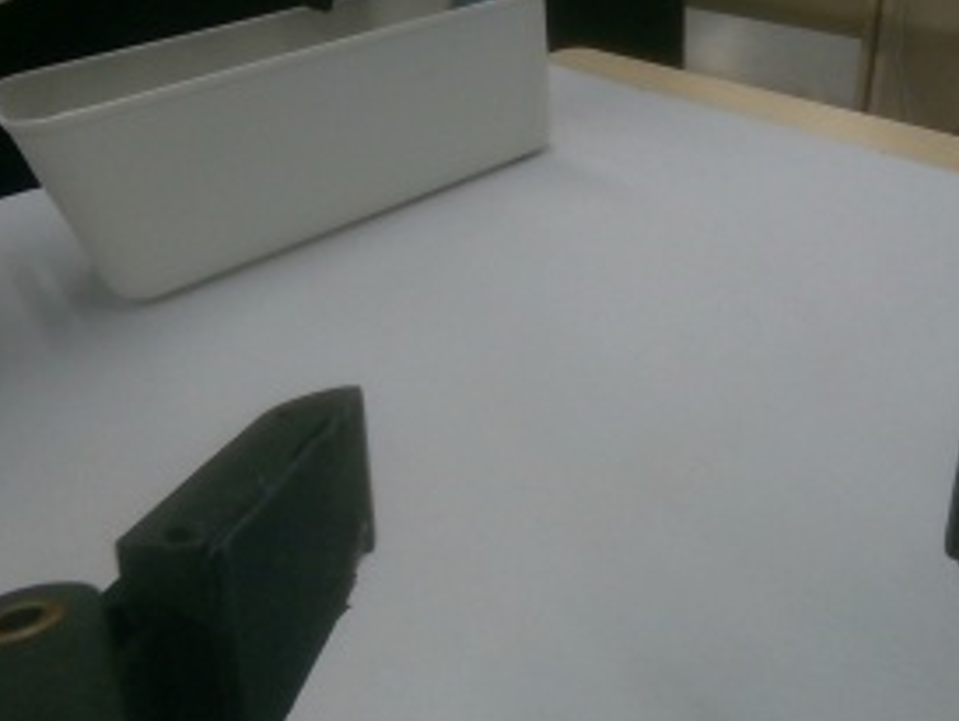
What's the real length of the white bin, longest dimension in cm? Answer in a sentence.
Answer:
Measured end to end, the white bin is approximately 25.5 cm.
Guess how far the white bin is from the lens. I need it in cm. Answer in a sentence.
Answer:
Relative to the camera, the white bin sits at a depth of 35.3 cm.
